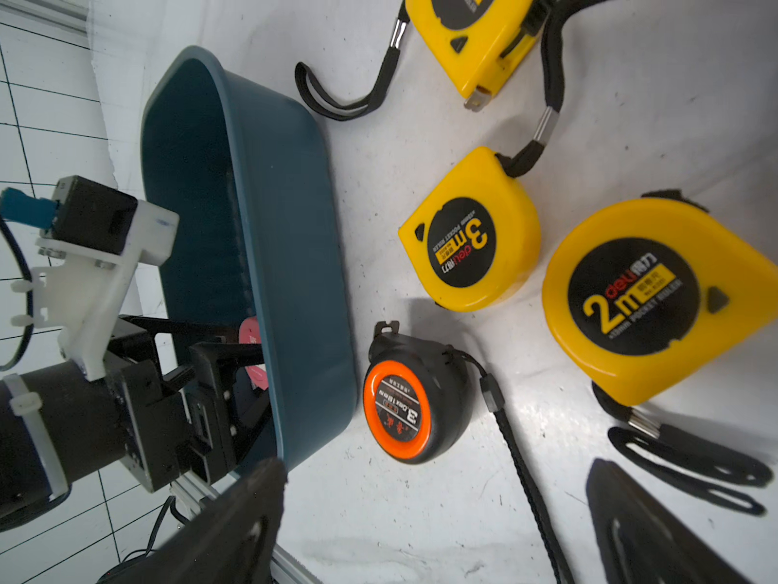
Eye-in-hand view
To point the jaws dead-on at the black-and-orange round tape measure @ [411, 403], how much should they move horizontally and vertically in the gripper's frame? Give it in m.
left 0.012 m, then down 0.024 m

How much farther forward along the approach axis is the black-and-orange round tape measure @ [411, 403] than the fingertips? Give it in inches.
2.1 in

